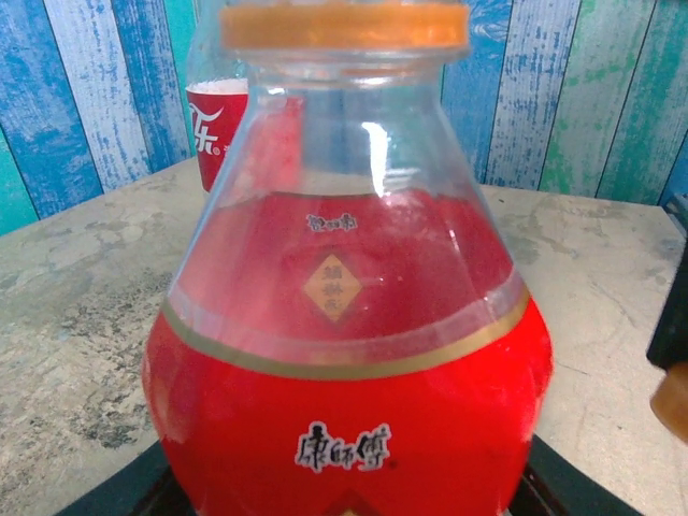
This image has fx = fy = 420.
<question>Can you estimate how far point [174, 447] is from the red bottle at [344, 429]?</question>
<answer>2.6 cm</answer>
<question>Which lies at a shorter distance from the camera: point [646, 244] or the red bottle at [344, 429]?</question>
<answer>the red bottle at [344, 429]</answer>
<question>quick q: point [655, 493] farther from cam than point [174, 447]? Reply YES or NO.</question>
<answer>YES</answer>
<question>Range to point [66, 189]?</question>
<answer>53.3 cm</answer>
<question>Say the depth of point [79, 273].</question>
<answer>38.7 cm</answer>
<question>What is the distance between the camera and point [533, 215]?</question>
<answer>51.3 cm</answer>
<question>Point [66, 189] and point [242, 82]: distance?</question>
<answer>41.6 cm</answer>
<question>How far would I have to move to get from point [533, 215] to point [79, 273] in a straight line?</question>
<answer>50.0 cm</answer>
